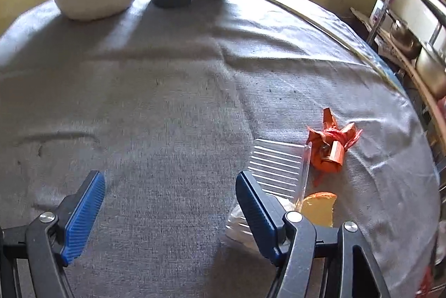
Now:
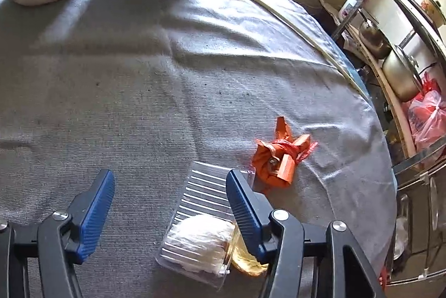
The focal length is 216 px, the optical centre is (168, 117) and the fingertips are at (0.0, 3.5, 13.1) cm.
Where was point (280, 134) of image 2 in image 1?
[328, 124]
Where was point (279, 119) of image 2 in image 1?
[325, 110]
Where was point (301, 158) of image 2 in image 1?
[349, 144]
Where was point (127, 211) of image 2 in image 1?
[190, 196]
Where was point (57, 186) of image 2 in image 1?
[119, 173]
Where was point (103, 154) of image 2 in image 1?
[166, 144]
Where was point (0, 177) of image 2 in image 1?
[58, 165]
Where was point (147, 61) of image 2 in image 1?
[201, 65]
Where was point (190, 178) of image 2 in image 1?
[250, 164]
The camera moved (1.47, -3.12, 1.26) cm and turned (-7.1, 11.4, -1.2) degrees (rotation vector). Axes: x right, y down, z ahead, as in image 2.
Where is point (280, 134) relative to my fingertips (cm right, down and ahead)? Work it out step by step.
Same point in image 1: (328, 124)
Lens distortion: large, but it mostly cancels out here
Corrected for the turn = (328, 124) rotated by (7.1, -11.4, 1.2) degrees = (270, 100)
Shift in y = 100 − 134 = -34 px
Pixels from centre = 100 − 117 = -17 px
Depth = (focal length × move down − pixels from centre × move ahead) ÷ shift = (216 × (-3.12) − (-17) × 1.26) ÷ (-34) = (-673.92 − (-21.42)) ÷ (-34) = -652.5 ÷ (-34) = 19.2 cm
Right of the camera ≈ 11.1 cm
Down from the camera ≈ 1.6 cm
Offset = (right, down, depth) − fingertips = (11.1, 1.6, 19.2) − (0.0, 3.5, 13.1) = (11.1, -1.9, 6.1) cm
Would the fingertips close on that exact spot? no
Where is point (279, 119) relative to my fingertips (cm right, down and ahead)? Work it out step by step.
Same point in image 1: (325, 110)
Lens distortion: large, but it mostly cancels out here
Corrected for the turn = (325, 110) rotated by (7.1, -11.4, 1.2) degrees = (268, 88)
Shift in y = 88 − 119 = -31 px
Pixels from centre = 88 − 117 = -29 px
Depth = (focal length × move down − pixels from centre × move ahead) ÷ shift = (216 × (-3.12) − (-29) × 1.26) ÷ (-31) = (-673.92 − (-36.54)) ÷ (-31) = -637.38 ÷ (-31) = 20.6 cm
Right of the camera ≈ 11.7 cm
Down from the camera ≈ 0.1 cm
Offset = (right, down, depth) − fingertips = (11.7, 0.1, 20.6) − (0.0, 3.5, 13.1) = (11.7, -3.4, 7.5) cm
Would the fingertips close on that exact spot? no
